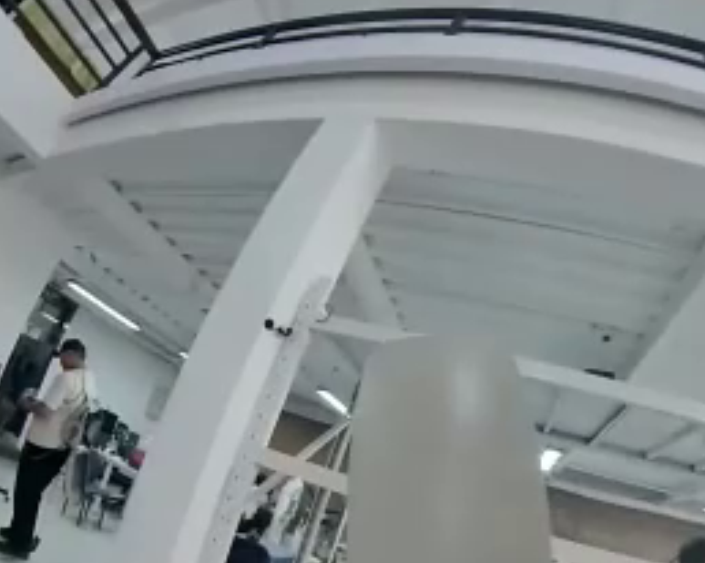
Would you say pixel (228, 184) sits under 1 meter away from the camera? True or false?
false
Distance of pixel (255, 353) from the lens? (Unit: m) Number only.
1.16
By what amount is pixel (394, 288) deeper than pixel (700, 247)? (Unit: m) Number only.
1.53
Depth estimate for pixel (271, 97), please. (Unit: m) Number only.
1.92
